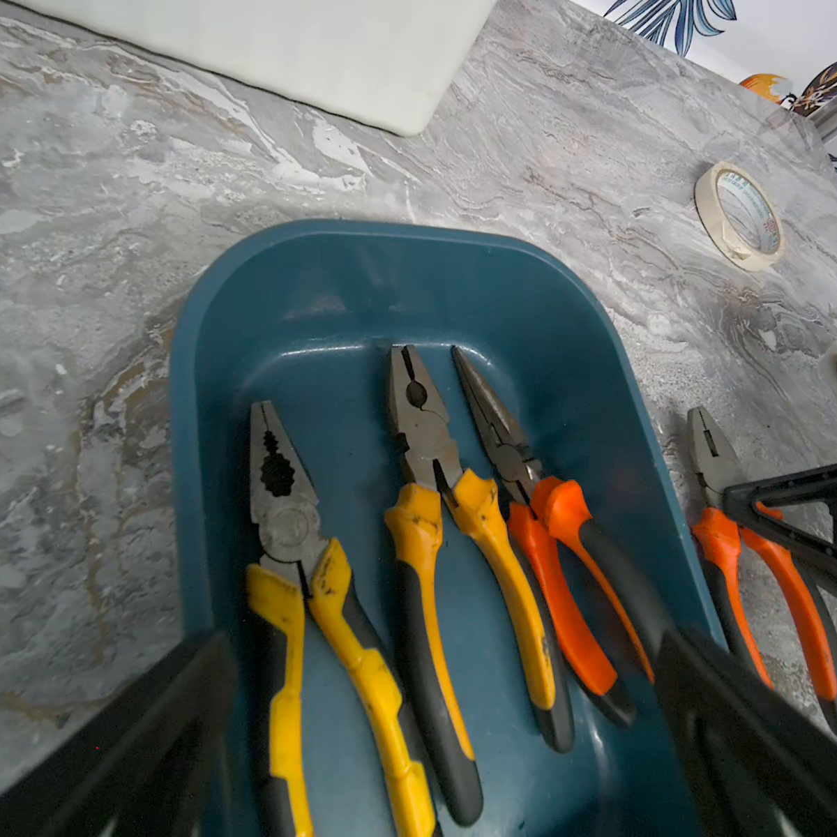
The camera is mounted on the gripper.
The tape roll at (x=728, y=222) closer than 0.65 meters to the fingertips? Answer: Yes
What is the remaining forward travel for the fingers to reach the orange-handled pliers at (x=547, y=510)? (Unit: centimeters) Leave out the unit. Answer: 8.6
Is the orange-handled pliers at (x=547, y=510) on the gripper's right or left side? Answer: right
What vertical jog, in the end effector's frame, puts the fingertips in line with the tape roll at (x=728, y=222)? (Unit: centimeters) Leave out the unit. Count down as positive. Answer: -3.2
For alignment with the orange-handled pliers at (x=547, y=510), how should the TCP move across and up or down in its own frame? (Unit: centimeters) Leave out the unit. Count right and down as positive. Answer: [4.0, 3.6]
